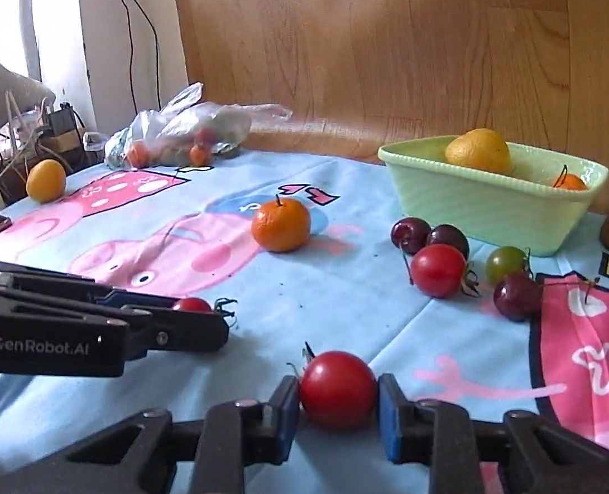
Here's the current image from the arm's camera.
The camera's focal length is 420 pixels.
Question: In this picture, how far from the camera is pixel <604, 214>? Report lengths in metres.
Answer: Approximately 0.339 meters.

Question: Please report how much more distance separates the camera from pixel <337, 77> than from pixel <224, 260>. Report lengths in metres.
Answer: Approximately 0.249 meters.

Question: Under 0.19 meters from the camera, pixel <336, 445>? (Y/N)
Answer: Y.

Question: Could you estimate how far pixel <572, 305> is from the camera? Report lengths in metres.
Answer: Approximately 0.197 meters.

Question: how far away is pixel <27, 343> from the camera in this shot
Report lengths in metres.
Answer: Approximately 0.106 meters.

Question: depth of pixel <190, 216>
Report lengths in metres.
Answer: Approximately 0.378 meters.

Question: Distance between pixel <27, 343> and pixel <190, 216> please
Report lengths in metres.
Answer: Approximately 0.278 meters.

